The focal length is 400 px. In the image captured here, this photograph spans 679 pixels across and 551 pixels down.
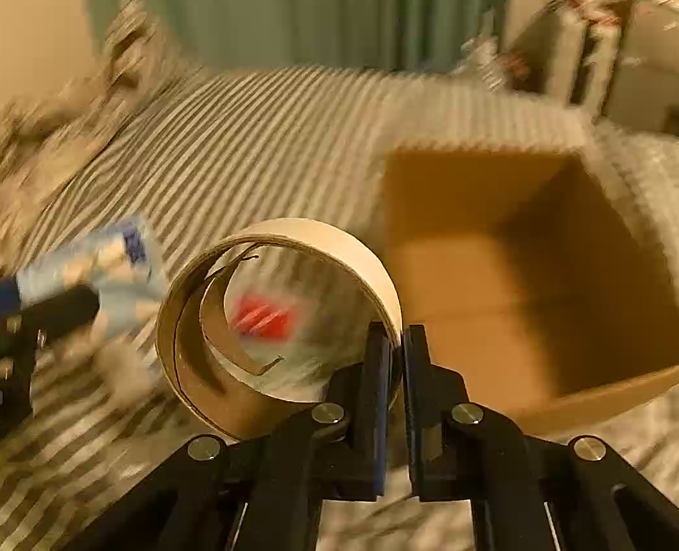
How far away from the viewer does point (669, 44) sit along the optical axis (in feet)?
3.406

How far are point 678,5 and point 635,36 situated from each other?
1.015 feet

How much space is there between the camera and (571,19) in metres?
1.163

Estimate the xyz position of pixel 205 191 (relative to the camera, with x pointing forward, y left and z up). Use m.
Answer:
(0.450, 0.162, 0.095)

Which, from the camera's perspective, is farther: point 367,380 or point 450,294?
point 450,294

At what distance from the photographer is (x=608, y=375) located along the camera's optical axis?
0.261 m

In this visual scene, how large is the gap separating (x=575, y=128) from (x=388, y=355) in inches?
21.33

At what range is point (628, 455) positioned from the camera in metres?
0.222

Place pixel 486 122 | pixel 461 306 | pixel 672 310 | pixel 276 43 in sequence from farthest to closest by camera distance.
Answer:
pixel 276 43 → pixel 486 122 → pixel 461 306 → pixel 672 310

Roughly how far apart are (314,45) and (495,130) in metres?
1.589

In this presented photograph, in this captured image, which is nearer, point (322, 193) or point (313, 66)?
point (322, 193)

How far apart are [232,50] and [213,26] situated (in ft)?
0.469

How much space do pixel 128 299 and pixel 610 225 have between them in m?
0.330

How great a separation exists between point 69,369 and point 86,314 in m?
0.208

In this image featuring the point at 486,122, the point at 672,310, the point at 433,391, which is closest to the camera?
the point at 433,391

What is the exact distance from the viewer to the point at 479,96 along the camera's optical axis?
0.529m

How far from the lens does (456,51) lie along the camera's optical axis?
1878mm

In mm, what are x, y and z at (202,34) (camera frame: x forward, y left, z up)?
(1024, 452, 725)

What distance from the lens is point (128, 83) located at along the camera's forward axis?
488 mm

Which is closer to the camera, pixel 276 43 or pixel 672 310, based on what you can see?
pixel 672 310

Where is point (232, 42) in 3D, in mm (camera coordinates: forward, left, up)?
(1166, 394, 780)

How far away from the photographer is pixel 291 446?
0.073 metres

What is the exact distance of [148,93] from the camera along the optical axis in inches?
22.86
